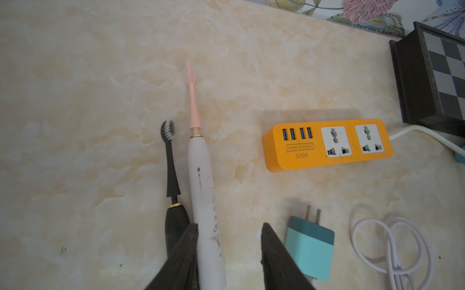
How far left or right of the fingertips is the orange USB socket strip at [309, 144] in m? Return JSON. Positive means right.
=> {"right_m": 0.087}
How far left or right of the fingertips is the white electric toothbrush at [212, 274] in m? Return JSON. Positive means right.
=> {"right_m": -0.015}
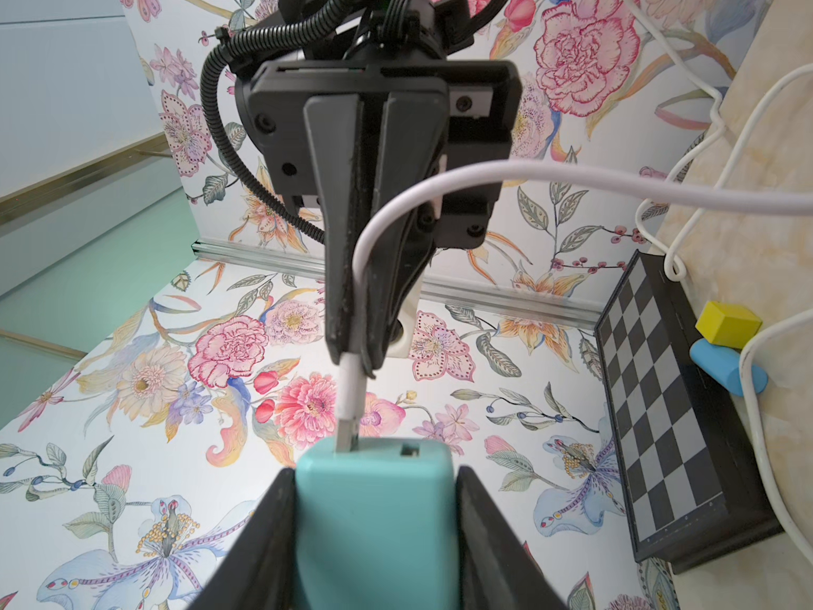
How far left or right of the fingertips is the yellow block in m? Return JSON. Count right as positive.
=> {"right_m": 0.319}
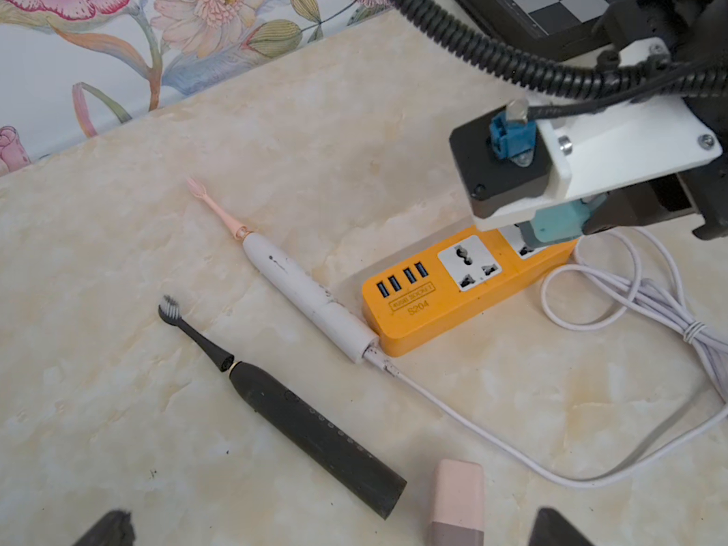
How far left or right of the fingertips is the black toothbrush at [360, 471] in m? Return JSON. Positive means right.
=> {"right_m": 0.016}
